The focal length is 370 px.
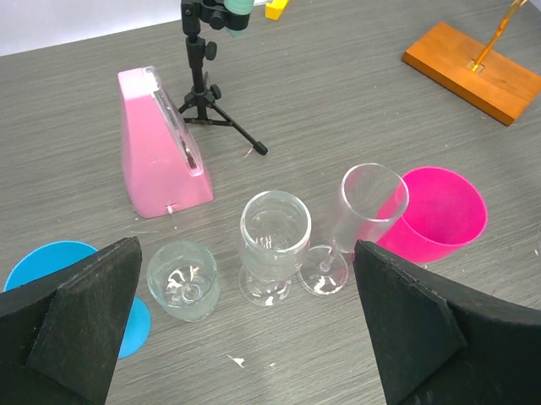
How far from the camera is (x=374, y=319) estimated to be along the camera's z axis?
5.05 inches

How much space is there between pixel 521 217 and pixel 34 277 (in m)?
0.608

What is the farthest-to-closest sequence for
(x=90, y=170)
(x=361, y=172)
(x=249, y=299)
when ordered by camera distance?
(x=90, y=170) > (x=249, y=299) > (x=361, y=172)

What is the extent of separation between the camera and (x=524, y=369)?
60 millimetres

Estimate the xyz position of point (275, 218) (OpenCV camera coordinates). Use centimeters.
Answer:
(0.4, 1.4, 33.2)

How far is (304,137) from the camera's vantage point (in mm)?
571

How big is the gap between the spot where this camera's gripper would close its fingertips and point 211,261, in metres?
0.215

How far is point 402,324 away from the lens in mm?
105

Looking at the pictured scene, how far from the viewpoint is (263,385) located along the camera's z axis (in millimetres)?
408

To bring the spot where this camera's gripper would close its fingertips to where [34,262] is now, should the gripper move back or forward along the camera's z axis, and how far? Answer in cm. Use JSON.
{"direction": "forward", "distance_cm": 15.0}

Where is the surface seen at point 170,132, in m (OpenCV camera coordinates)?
(-0.107, -0.075, 0.385)

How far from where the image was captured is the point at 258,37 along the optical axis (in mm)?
672

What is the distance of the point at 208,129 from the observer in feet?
1.857

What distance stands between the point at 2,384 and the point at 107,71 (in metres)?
0.645

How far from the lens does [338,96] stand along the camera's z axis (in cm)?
61.5

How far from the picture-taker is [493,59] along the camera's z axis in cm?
65.2

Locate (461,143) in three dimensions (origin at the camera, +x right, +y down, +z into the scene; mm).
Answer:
(300, -93, 587)

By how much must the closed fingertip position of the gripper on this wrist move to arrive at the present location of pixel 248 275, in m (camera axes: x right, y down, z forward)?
(-0.017, 0.074, 0.316)

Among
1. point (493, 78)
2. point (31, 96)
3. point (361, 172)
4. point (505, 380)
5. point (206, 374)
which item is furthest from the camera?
point (493, 78)

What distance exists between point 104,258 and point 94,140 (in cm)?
49.0

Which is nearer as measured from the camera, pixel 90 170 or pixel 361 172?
pixel 361 172

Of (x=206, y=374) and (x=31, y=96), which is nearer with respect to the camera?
(x=206, y=374)

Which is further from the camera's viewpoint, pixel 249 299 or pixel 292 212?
pixel 249 299

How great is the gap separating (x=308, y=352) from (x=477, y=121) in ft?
1.520

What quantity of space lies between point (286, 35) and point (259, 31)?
5.0 cm

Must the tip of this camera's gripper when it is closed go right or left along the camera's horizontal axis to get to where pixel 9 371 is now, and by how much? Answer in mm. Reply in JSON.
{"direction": "left", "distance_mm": 40}

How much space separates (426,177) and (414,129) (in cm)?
25.7
